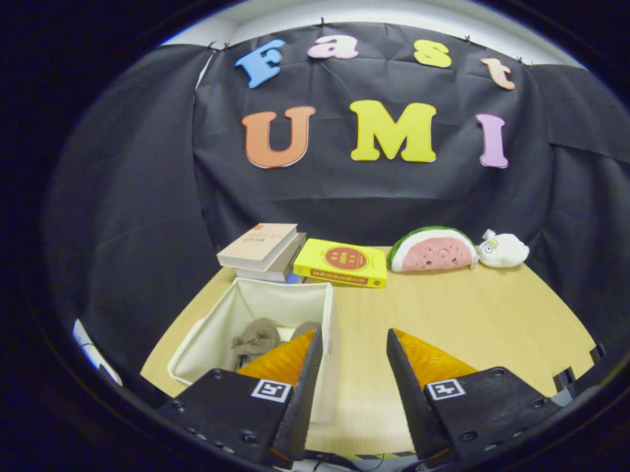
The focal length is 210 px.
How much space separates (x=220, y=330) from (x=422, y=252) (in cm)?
57.2

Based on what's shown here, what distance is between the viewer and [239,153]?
2.961 feet

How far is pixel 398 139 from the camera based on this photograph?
74.3 cm

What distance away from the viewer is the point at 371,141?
0.775m

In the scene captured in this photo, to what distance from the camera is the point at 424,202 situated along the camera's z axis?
81.1 centimetres

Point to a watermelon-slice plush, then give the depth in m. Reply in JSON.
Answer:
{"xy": [433, 252], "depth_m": 0.560}

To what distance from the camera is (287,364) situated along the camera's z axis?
9.4 cm

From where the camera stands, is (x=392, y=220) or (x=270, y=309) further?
(x=392, y=220)

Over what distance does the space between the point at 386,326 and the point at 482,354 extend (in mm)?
239

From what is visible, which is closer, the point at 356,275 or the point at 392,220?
the point at 356,275

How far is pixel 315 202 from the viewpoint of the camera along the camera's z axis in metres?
0.912

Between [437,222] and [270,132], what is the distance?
0.903m

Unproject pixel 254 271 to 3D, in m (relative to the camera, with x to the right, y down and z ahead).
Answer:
(-0.172, 0.112, 0.573)

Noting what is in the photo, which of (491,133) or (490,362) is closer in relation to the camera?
(490,362)

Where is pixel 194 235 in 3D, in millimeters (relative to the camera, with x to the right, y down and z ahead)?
(-629, -9, 960)

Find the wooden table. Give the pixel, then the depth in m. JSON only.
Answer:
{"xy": [479, 314], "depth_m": 0.369}

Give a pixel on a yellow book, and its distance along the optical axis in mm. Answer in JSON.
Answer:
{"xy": [341, 262], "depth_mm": 615}

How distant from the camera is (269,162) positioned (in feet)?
2.931

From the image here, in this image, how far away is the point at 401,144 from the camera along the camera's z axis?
752mm

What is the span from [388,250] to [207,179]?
953mm

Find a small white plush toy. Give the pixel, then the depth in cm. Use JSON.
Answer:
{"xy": [504, 250], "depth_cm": 48.9}
